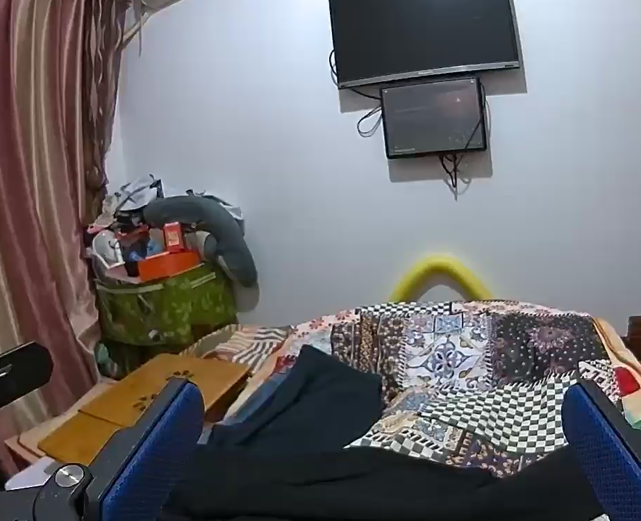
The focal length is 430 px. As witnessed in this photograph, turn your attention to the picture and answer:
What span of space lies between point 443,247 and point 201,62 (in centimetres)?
148.7

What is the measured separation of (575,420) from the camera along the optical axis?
9.9 cm

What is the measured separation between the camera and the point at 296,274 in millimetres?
2002

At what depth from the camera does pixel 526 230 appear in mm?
1562

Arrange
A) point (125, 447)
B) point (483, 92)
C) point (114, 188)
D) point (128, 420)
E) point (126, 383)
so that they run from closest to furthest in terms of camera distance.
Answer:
1. point (125, 447)
2. point (128, 420)
3. point (126, 383)
4. point (483, 92)
5. point (114, 188)

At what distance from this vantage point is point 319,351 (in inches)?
33.61

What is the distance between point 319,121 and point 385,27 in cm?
49.3

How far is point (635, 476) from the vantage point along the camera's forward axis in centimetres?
6.4

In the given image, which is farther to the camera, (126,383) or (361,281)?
(361,281)

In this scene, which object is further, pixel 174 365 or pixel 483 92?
pixel 483 92

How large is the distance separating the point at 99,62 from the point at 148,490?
2486 millimetres

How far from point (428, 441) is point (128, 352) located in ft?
6.04

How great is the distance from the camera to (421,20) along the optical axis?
1461 millimetres

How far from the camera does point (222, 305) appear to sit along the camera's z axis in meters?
2.01

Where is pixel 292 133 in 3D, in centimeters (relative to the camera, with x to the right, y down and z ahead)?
(-13.2, -56.2, 184.9)

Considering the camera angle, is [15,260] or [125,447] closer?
[125,447]

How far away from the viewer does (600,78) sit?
129.7 cm

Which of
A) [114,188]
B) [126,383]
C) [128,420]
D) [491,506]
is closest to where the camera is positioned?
[491,506]

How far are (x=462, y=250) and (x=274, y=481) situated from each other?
1.39m

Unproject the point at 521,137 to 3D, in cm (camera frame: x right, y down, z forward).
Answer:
(76.6, -48.5, 148.2)

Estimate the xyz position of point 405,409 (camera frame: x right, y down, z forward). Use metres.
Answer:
(0.134, 0.241, 0.655)

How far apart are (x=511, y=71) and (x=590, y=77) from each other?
324 mm

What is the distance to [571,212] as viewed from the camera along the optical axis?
147.2cm
